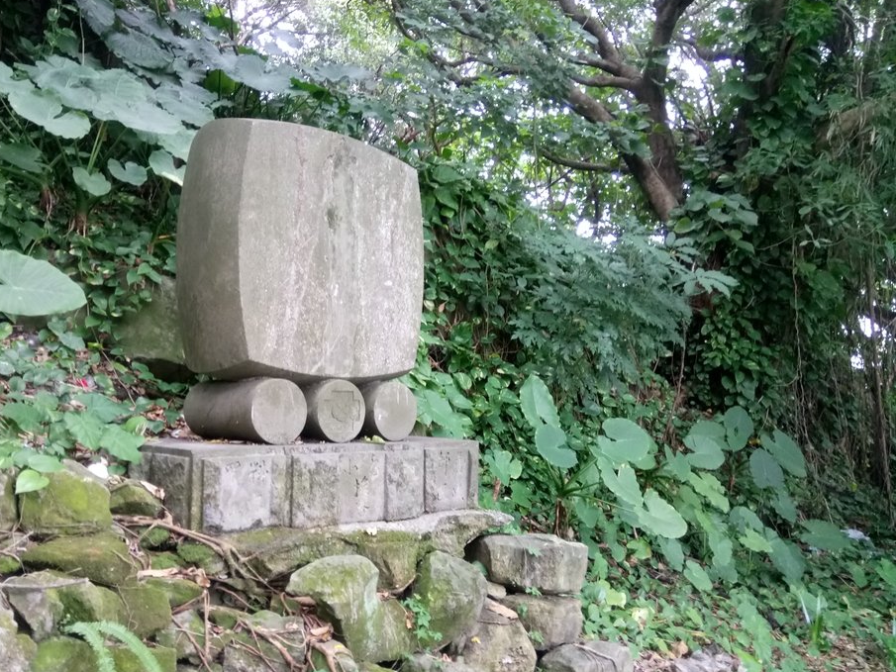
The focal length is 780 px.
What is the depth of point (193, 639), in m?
2.24
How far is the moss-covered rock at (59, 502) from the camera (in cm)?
230.1
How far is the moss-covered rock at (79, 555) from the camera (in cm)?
215.4
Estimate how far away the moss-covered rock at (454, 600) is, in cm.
293.6
